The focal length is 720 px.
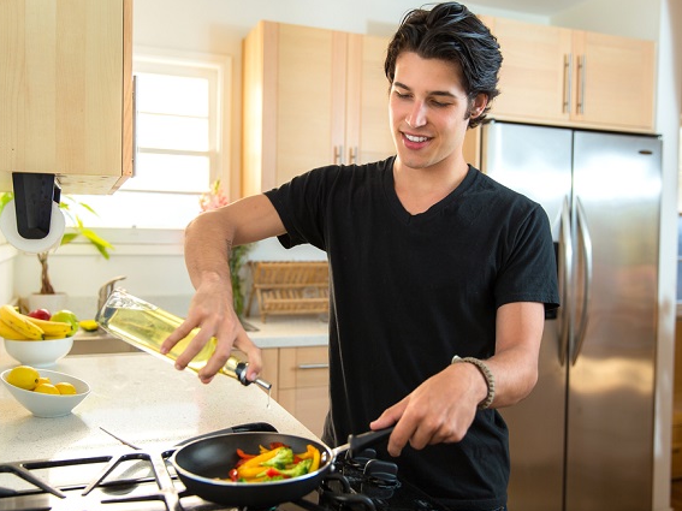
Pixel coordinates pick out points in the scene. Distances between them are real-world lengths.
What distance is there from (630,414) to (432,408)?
273cm

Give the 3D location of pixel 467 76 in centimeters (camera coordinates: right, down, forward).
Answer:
(23, -33, 134)

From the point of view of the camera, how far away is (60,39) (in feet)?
4.09

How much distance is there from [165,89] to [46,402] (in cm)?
228

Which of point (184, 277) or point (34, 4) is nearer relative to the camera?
point (34, 4)

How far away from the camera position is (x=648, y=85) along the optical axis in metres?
3.49

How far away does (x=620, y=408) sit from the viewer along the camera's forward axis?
3.31m

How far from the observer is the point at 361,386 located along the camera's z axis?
1416 millimetres

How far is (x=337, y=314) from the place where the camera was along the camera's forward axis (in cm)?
149

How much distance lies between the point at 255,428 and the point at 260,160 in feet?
6.62

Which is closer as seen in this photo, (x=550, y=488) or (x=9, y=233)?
(x=9, y=233)

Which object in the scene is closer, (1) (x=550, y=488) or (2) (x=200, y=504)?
(2) (x=200, y=504)

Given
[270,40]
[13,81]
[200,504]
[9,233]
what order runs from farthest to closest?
[270,40]
[9,233]
[13,81]
[200,504]

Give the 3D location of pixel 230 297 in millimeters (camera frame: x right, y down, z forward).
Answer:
(-173, 66, 1128)

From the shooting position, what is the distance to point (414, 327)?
1387 mm

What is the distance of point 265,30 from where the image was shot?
10.1 ft

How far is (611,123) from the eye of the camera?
3425mm

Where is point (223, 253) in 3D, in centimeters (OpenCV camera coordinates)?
(-22, 0, 134)

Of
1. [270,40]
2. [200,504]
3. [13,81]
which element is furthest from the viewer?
[270,40]

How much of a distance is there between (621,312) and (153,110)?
2.40 meters

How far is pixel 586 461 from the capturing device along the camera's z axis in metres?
3.27

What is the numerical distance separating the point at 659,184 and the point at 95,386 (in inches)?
106

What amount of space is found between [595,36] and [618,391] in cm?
166
